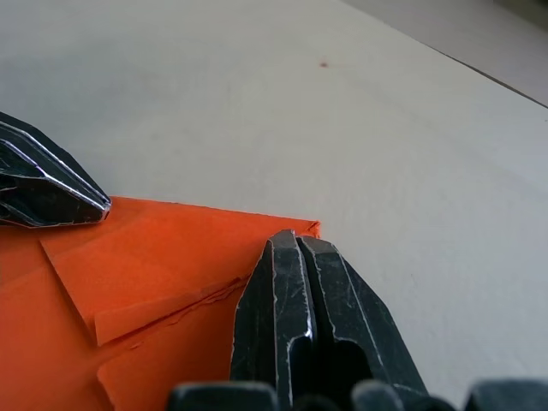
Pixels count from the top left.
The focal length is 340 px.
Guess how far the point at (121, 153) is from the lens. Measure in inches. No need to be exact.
5
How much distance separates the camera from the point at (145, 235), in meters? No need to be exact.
0.11
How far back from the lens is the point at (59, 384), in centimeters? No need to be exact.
8
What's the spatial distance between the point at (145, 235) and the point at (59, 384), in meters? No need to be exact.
0.04
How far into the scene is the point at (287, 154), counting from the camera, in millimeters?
130
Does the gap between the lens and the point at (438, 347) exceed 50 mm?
yes
